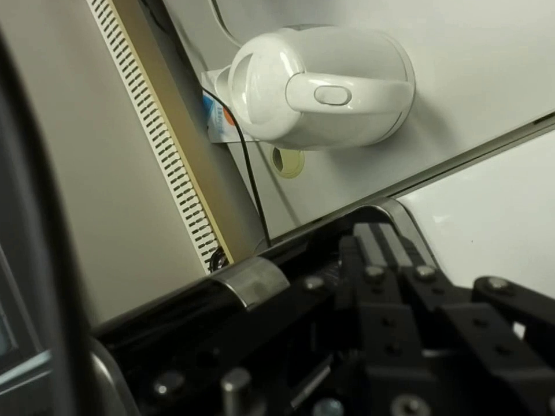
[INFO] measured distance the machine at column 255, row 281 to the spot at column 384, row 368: 201 mm
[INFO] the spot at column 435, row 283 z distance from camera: 123 mm
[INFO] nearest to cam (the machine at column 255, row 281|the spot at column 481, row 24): The machine at column 255, row 281
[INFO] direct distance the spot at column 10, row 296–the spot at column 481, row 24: 656 mm
